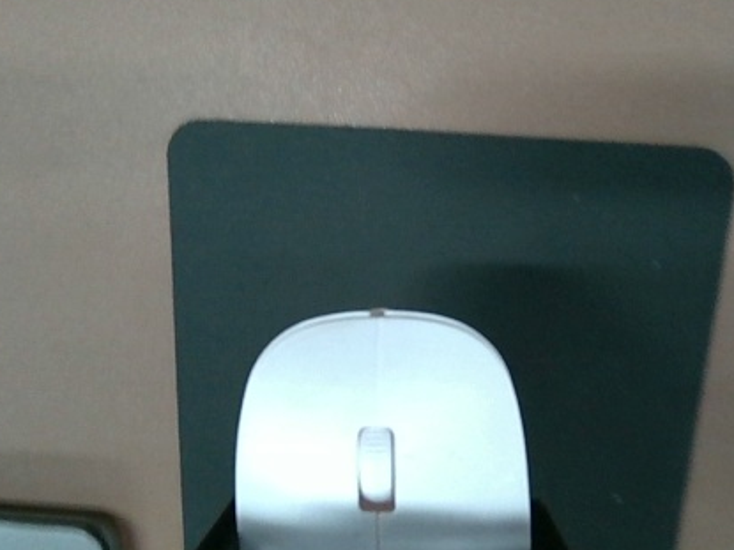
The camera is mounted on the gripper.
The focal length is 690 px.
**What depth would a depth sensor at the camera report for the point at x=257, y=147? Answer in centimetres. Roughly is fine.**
It's 21 centimeters away.

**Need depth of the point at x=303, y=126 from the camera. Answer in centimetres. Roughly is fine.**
Approximately 20 centimeters.

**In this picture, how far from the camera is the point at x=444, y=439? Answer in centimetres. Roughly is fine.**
It's roughly 13 centimeters from the lens.

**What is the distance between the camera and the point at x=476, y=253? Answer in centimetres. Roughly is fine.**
Depth: 20 centimeters.

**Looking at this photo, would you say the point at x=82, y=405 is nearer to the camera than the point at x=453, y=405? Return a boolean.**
false

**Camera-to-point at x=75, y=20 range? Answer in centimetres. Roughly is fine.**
Looks like 21 centimeters.

